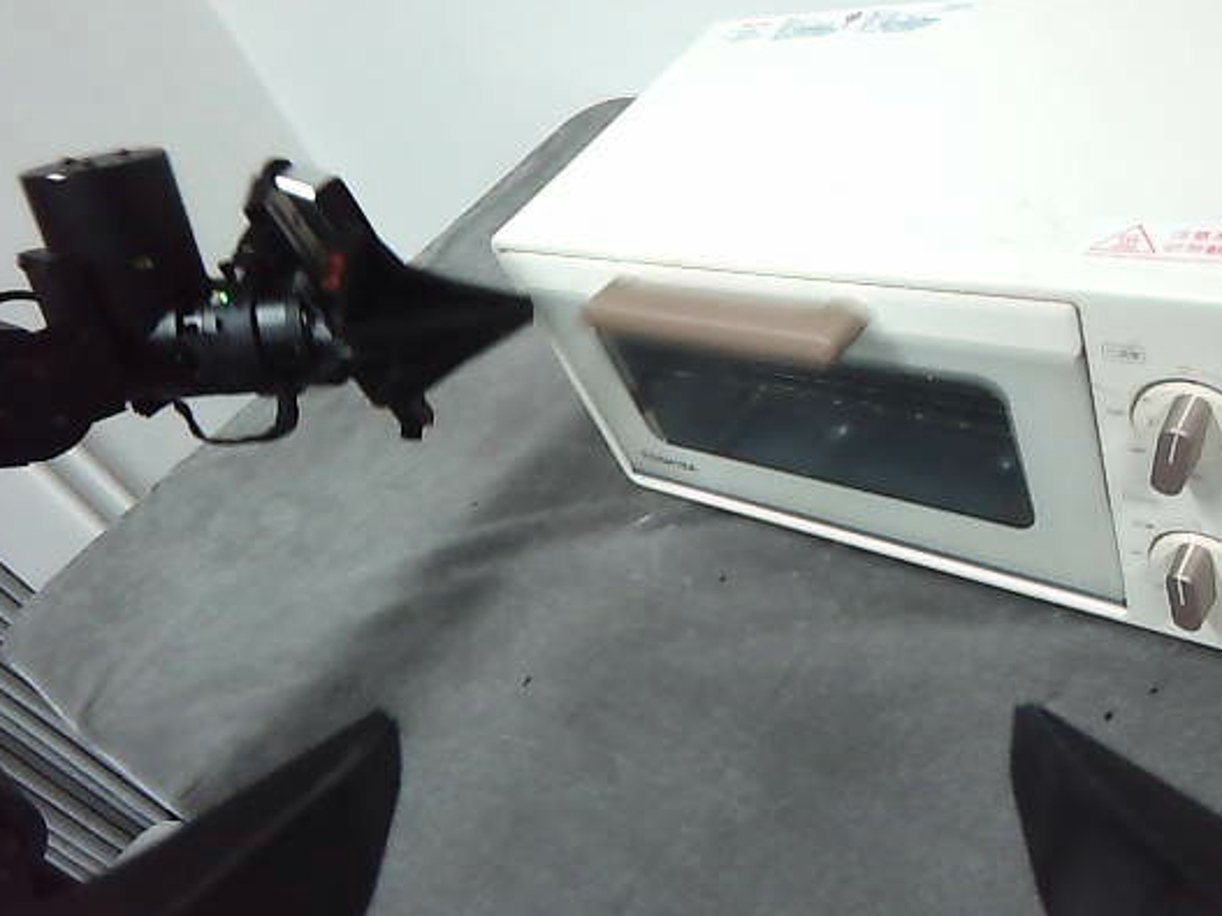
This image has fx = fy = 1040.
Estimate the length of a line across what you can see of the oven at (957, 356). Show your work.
Real size ≈ 27.7 cm
Endpoints: (957, 3), (957, 573)
Size in the image = 573 − 3 = 570 px
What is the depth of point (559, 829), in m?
0.51
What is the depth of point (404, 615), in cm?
66.2
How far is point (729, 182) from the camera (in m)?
0.47
